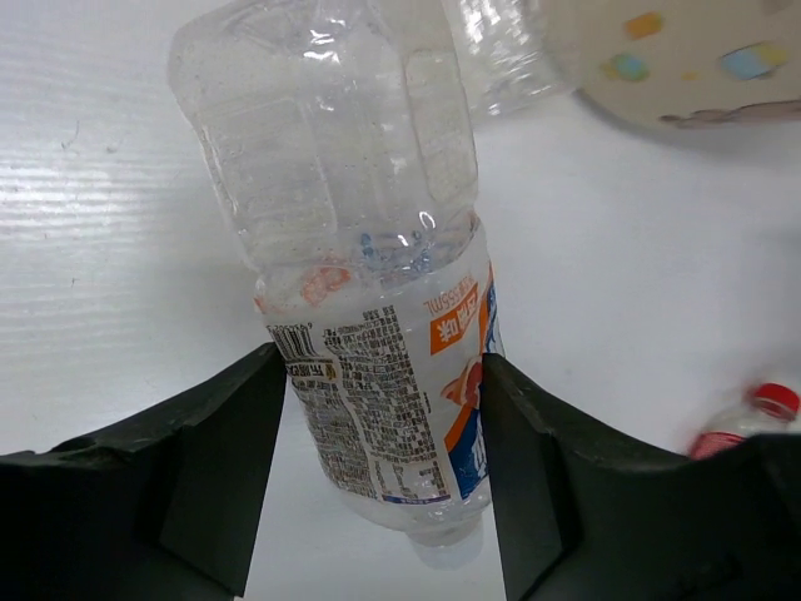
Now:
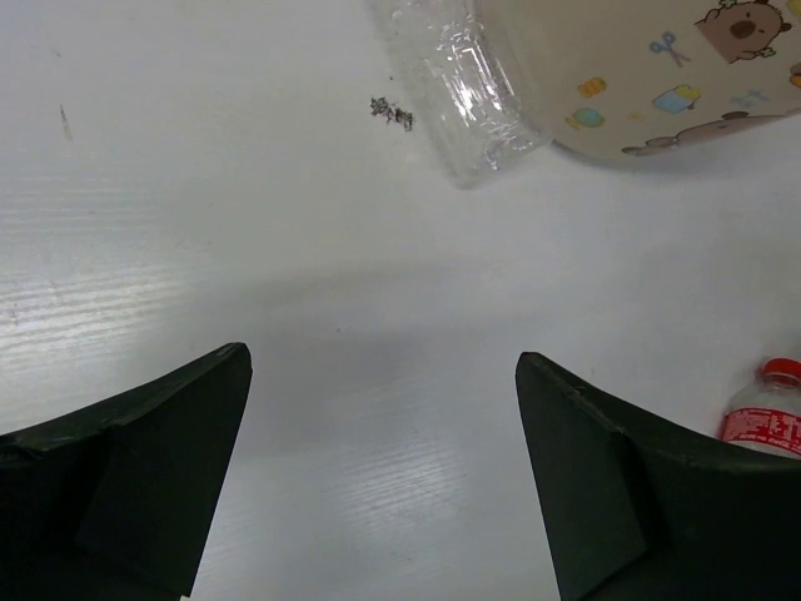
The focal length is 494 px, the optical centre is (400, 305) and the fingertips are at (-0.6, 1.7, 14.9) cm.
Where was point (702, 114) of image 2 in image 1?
[778, 88]
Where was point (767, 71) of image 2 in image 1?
out of view
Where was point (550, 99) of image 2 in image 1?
[585, 33]
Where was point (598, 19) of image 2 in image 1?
out of view
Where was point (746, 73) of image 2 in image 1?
out of view
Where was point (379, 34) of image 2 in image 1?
out of view
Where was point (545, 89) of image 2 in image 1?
[580, 18]
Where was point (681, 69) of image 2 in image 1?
[769, 19]
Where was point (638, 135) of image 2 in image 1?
[687, 102]
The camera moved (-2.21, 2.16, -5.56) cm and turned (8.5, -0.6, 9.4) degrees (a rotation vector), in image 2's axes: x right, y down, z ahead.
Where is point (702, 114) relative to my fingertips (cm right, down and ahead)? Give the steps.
In image 1: (778, 88)
Lens distortion: small
Without the rotation = (778, 88) rotated by (-8.5, 0.6, -9.4) degrees = (731, 114)
Parallax in x = 731 - 702 = 29 px
Pixels from centre = 731 - 400 = 331 px
Depth = (focal length * move right - pixels from centre * move ahead) / parallax = (494 * (-2.21) - 331 * (-5.56)) / 29 = (-1091.74 - (-1840.36)) / 29 = 748.62 / 29 = 25.8 cm
Right of the camera: about 16.0 cm
Down from the camera: about -10.1 cm
Offset = (right, down, depth) - fingertips = (16.0, -10.1, 25.8) - (-0.6, 1.7, 14.9) = (16.6, -11.8, 10.9) cm
Between the fingers? no
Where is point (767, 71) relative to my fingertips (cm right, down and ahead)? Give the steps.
In image 1: out of view, so can't triangulate
Estimated depth: about 21.9 cm
Right of the camera: about 16.5 cm
Down from the camera: about -10.5 cm
Offset = (right, down, depth) - fingertips = (16.5, -10.5, 21.9) - (-0.6, 1.7, 14.9) = (17.1, -12.2, 7.0) cm
Between the fingers? no
